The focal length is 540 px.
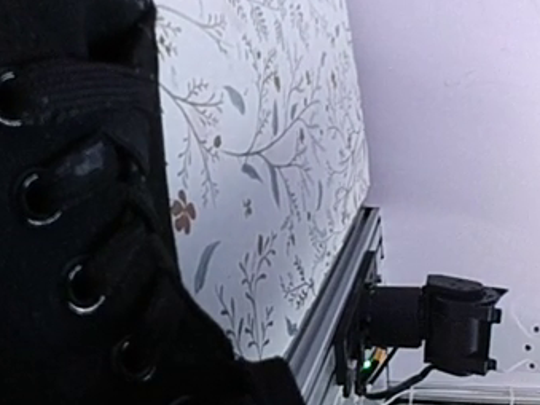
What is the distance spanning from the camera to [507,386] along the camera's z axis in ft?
2.397

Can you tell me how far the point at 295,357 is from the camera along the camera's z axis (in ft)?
1.132

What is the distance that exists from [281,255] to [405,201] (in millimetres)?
435

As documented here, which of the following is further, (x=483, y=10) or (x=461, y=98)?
(x=461, y=98)

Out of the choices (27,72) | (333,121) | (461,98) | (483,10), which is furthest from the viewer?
(461,98)

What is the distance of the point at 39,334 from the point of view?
78mm

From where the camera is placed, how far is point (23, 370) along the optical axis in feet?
0.253

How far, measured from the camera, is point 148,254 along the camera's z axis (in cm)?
9.5

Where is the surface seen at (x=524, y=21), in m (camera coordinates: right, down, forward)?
(0.313, -0.222, 0.594)

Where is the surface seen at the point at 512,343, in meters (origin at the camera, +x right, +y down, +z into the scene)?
(0.223, 0.120, 0.451)

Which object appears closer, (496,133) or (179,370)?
(179,370)

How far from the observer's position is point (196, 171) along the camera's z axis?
0.736ft

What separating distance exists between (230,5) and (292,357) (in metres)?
0.216

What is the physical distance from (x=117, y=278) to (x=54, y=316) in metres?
0.012

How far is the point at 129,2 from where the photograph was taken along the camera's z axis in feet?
0.337

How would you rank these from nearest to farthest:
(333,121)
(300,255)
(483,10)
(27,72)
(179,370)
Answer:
(27,72)
(179,370)
(300,255)
(333,121)
(483,10)

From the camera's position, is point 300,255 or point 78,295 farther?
point 300,255

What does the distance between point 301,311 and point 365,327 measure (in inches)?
7.15

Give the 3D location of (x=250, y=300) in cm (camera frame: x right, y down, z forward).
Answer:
(-1.0, 5.0, 27.5)

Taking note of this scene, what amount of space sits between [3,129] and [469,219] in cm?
70.6

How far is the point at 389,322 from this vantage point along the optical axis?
51.7cm

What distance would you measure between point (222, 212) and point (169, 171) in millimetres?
49

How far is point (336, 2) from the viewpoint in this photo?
0.562 meters
